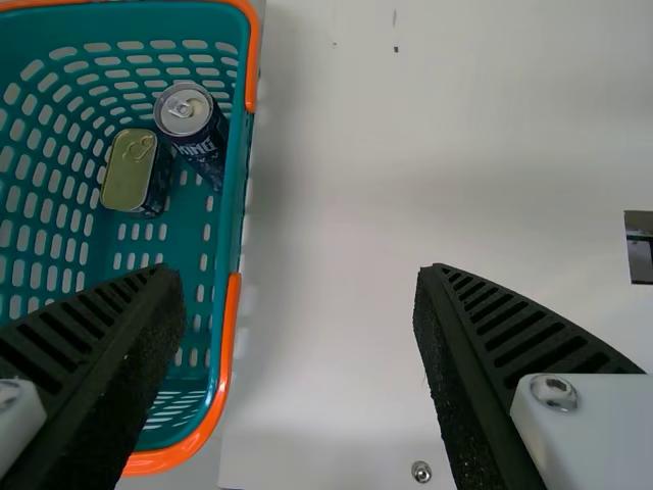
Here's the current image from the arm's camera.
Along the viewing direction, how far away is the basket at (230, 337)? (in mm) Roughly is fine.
I'd estimate 254 millimetres.
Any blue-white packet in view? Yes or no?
No.
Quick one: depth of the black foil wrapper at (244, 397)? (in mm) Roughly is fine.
I don't see any black foil wrapper in this image.
